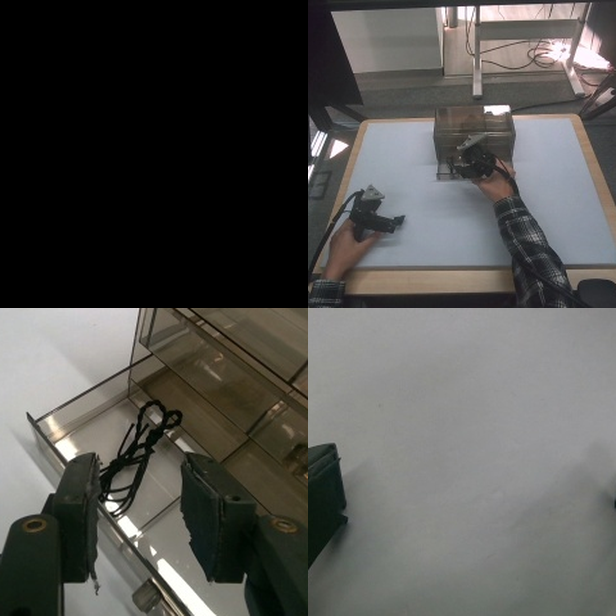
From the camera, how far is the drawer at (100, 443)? 17.6 centimeters.
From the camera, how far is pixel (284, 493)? 18.1 centimeters.
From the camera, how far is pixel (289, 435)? 13.0 centimeters.
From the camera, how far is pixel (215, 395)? 15.0 centimeters.
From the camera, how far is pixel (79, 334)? 21.8 centimeters.
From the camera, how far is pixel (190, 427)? 19.2 centimeters.
